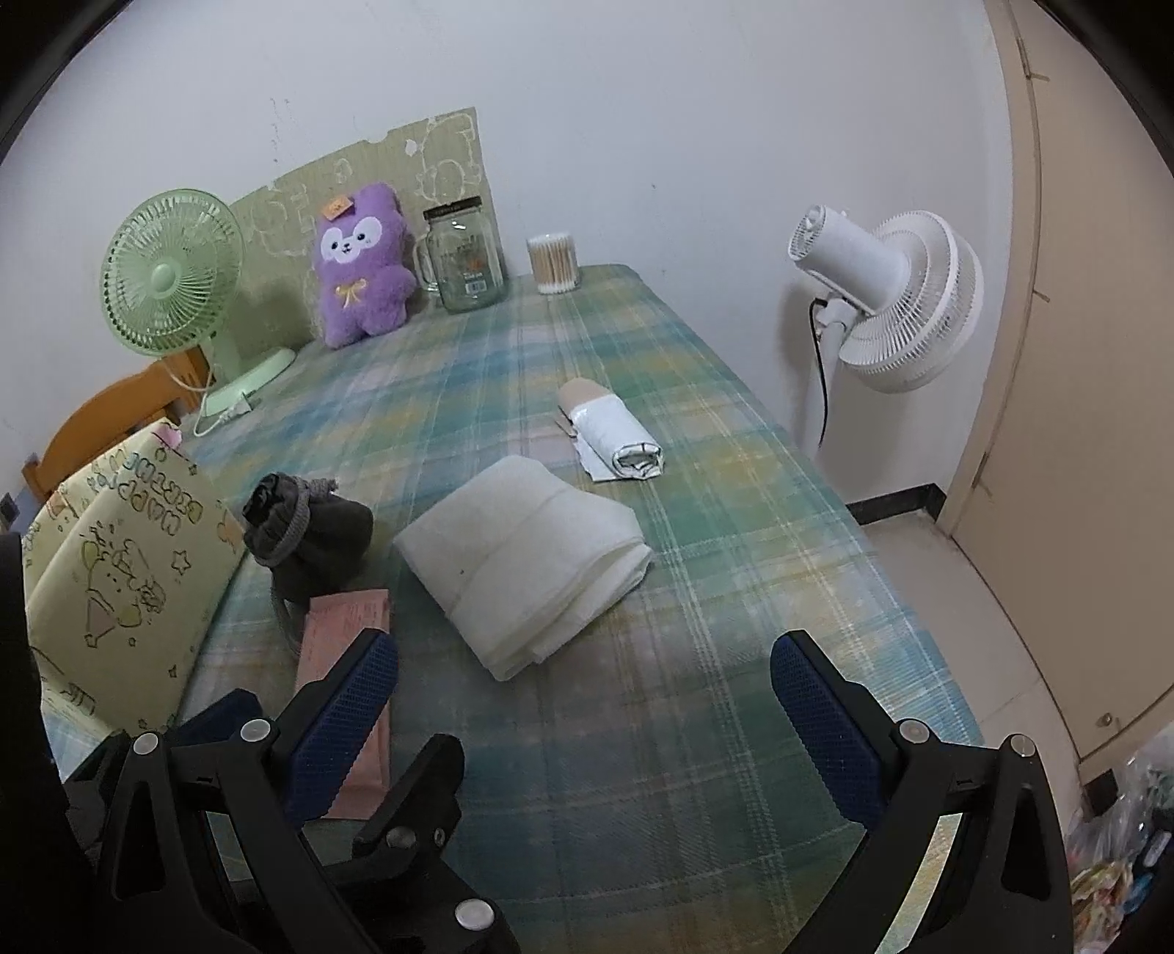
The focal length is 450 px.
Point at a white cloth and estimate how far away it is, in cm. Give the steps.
Position in the image: (519, 555)
Endpoints: (446, 614), (603, 497)
Size in the image = √((603 - 446)² + (614 - 497)²) = 196 px
Real size ≈ 7.0 cm
Depth = focal length × real size / size in the image = 450 × 7.0 / 196 = 16.1 cm
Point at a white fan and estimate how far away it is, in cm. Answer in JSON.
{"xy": [907, 279], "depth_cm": 41.5}
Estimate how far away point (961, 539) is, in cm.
90.4
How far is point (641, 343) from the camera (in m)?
0.339
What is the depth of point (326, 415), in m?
0.344
